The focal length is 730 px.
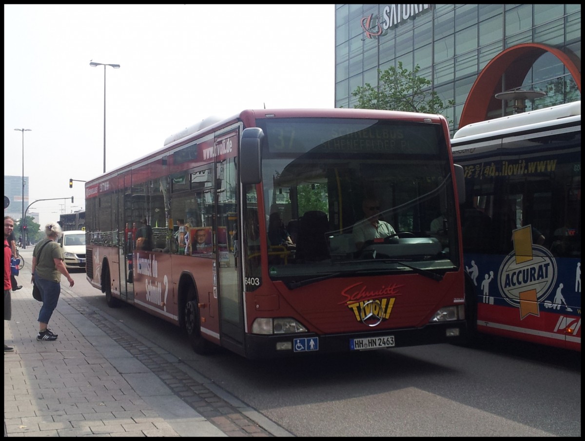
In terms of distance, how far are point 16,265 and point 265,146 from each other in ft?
32.4

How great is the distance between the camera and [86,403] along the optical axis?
683 cm

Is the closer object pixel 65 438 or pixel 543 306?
pixel 65 438

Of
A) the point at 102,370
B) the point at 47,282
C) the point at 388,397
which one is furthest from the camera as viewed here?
the point at 47,282

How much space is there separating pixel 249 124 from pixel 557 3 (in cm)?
2369

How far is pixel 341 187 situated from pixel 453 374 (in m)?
2.46

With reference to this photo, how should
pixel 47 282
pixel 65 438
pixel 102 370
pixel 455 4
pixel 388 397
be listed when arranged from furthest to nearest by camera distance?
pixel 455 4, pixel 47 282, pixel 102 370, pixel 388 397, pixel 65 438

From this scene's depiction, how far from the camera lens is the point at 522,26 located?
32500 mm

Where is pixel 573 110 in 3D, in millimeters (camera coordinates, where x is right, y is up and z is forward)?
(3275, 1287, 8562)

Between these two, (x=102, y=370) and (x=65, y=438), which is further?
(x=102, y=370)

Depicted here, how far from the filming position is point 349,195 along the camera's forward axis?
7590 mm

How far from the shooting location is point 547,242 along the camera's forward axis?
8469mm

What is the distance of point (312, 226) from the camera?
291 inches

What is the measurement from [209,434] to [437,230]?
3.45 m

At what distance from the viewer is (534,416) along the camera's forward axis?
623cm

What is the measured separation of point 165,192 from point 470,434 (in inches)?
259

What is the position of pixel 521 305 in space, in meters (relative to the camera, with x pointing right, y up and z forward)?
(2.79, -1.03, 8.95)

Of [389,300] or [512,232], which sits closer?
[389,300]

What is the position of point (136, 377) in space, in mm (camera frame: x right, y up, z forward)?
(-1715, -1725, 8062)

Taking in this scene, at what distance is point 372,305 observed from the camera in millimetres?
7641

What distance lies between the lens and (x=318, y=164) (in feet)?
24.7

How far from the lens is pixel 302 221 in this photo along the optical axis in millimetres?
7367

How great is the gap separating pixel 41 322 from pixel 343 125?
595 cm
